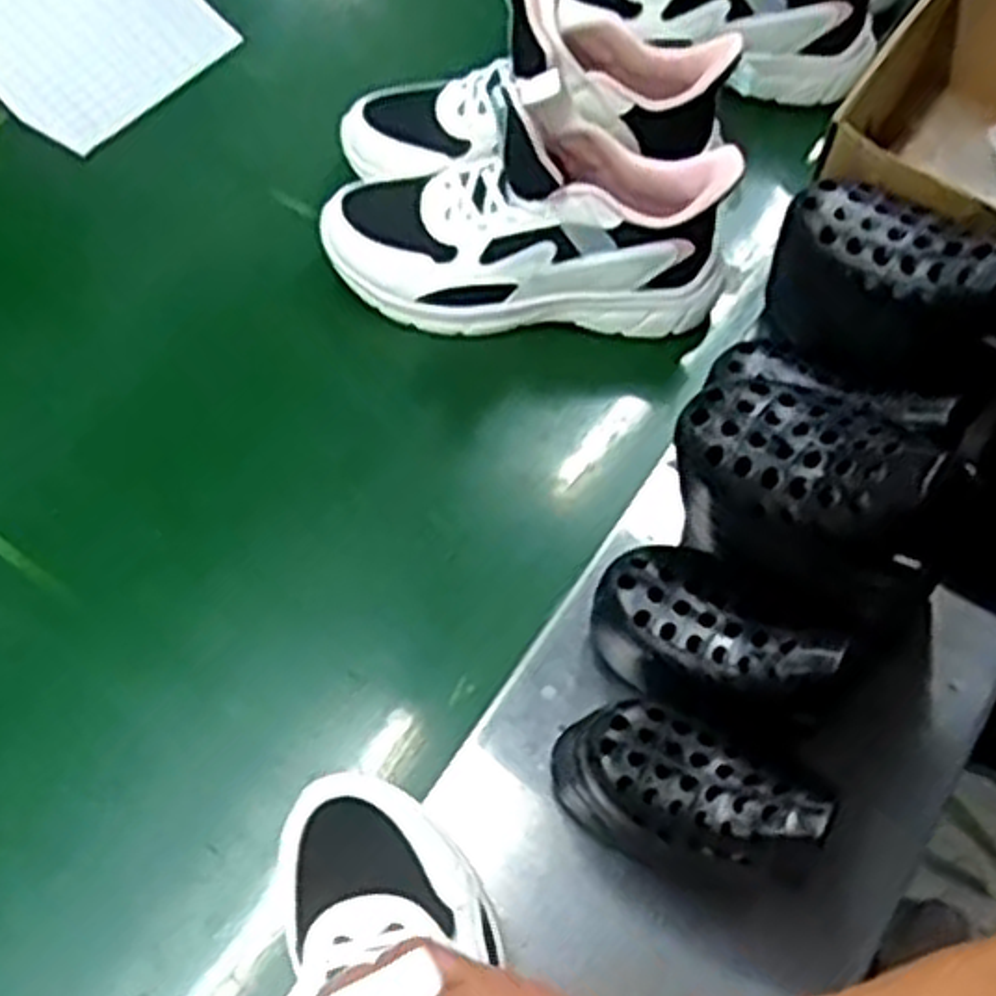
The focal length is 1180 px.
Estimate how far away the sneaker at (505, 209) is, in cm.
76.5
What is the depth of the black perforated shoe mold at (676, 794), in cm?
57.5
